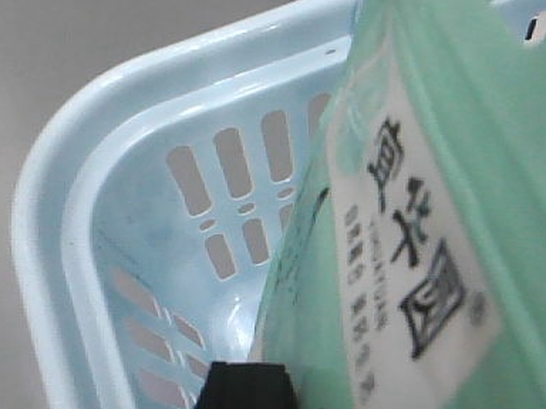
- Does the surface at (341, 152) lie beyond 6 cm of the camera? Reply YES or NO.
- YES
- Depth reading at the surface at (339, 88) in centimeters? Tell me briefly.
- The surface at (339, 88) sits about 14.4 cm away.
- Tell me the distance from the camera to the surface at (337, 39). Measure in centimeters. Tell me briefly.
- About 22.0 cm.
- If I'm looking through this camera, how far away is the surface at (248, 398) in centimeters? Tell me briefly.
- The surface at (248, 398) sits about 10.5 cm away.
- Distance of the surface at (286, 321) from camera < 6 cm? Reply YES or NO.
- NO
